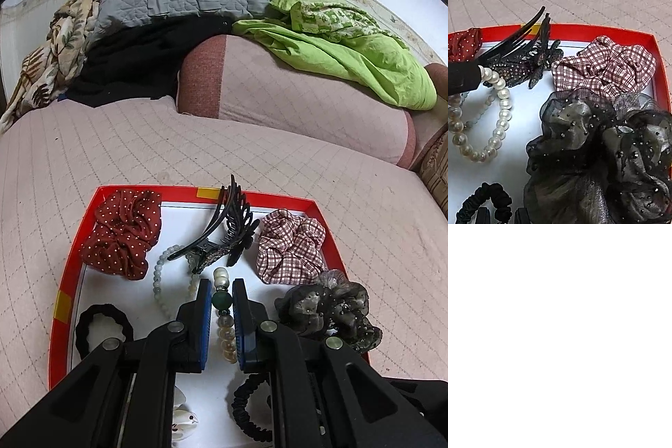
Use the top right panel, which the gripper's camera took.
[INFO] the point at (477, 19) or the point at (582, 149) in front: the point at (582, 149)
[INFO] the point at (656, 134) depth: 4.2 inches
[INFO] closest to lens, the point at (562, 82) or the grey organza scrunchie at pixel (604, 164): the grey organza scrunchie at pixel (604, 164)
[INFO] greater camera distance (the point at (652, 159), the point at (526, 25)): the point at (526, 25)
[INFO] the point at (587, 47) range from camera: 7.7 inches
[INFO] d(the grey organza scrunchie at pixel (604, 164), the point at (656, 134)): 1.2 inches
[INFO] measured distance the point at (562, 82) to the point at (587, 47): 1.7 inches
